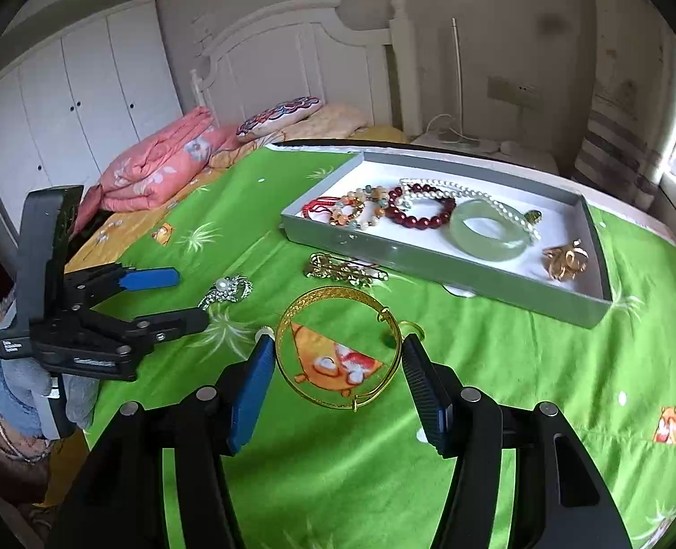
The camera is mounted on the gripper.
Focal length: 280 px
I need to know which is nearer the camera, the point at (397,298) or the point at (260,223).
the point at (397,298)

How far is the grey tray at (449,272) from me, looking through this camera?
18.8 cm

